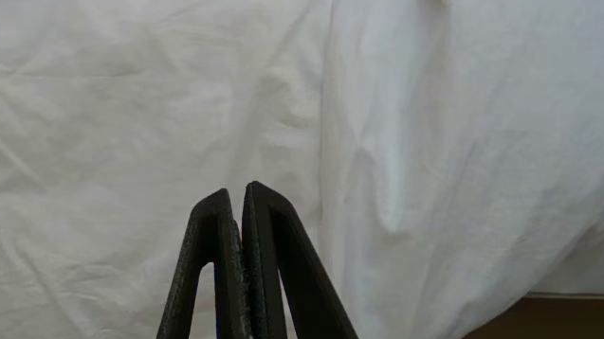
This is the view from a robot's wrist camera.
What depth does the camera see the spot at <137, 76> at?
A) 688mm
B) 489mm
B) 489mm
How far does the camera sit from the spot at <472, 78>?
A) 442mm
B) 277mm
A) 442mm
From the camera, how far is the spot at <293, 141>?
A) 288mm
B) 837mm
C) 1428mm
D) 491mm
D) 491mm
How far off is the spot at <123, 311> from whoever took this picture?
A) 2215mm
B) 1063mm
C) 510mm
C) 510mm
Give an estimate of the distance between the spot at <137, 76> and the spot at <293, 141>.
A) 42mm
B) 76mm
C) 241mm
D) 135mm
D) 135mm
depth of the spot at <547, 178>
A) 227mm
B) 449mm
B) 449mm
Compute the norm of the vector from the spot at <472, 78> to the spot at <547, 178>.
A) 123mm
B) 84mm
B) 84mm
